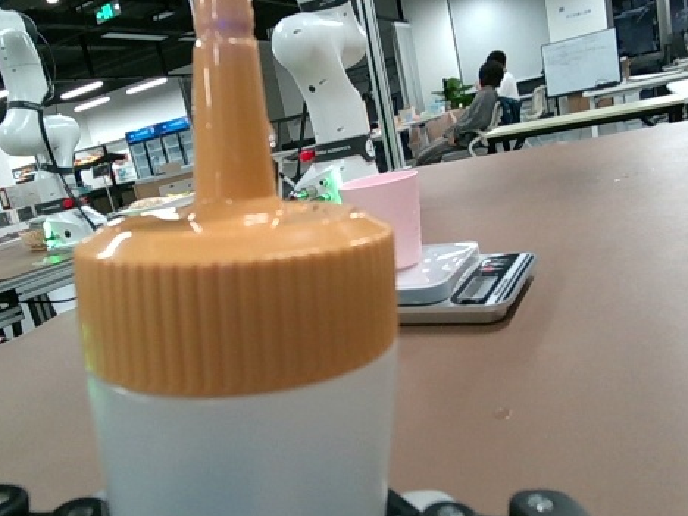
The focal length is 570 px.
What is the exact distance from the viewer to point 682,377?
12.98 inches

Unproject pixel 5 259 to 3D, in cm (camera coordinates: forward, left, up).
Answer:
(174.7, 107.0, -0.5)

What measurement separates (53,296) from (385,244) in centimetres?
161.2

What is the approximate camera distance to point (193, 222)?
8.6 cm

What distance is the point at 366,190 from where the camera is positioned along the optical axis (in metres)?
0.501

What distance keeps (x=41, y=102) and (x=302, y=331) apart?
1801 mm

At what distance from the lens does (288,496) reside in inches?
3.23

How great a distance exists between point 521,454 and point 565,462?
0.069 ft

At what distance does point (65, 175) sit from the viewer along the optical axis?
1.664 meters

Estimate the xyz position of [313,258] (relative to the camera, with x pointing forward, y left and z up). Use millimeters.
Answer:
(78, 4, 0)

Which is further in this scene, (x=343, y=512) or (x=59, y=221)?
(x=59, y=221)

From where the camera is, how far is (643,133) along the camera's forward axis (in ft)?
4.732

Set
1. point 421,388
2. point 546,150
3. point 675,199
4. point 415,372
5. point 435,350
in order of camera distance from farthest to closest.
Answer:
point 546,150, point 675,199, point 435,350, point 415,372, point 421,388

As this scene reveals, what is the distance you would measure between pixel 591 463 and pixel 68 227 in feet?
5.527

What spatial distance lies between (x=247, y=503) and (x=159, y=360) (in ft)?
0.080

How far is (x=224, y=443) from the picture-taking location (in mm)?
78

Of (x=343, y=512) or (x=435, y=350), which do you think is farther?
(x=435, y=350)

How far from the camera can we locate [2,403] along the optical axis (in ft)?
1.671

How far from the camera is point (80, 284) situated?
3.27 inches

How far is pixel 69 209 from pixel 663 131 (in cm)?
163.6

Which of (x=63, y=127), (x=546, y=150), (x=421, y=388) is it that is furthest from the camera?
(x=63, y=127)

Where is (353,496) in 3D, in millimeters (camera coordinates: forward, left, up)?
(91, -1, -38)

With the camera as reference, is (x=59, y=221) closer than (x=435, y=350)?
No
